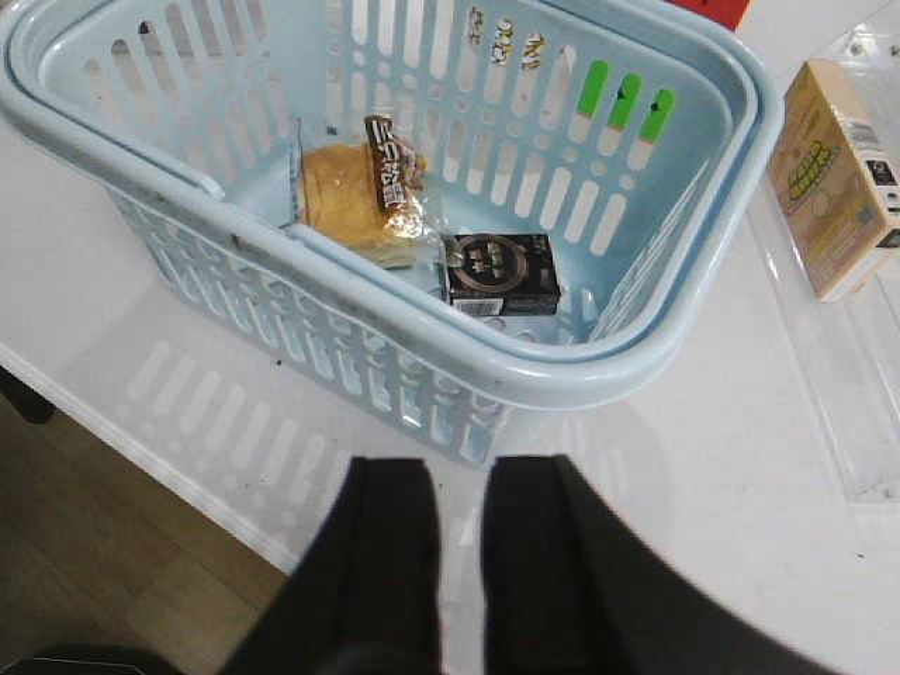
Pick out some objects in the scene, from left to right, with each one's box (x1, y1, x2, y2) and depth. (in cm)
- light blue plastic basket: [0, 0, 782, 461], 38.3 cm
- plastic wrapped snack: [295, 115, 443, 269], 42.3 cm
- small black box: [447, 233, 560, 316], 43.5 cm
- clear plastic tray: [748, 1, 900, 503], 46.8 cm
- brown cardboard box: [768, 60, 900, 301], 45.9 cm

